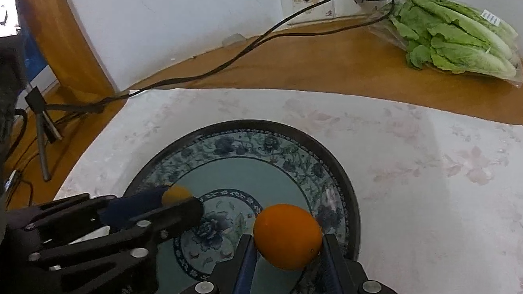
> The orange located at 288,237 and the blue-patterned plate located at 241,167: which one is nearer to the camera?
The closer one is the orange.
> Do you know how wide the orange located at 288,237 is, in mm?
It's about 33 millimeters across.
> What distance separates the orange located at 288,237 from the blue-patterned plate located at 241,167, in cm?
About 8.8 centimeters, straight-line.
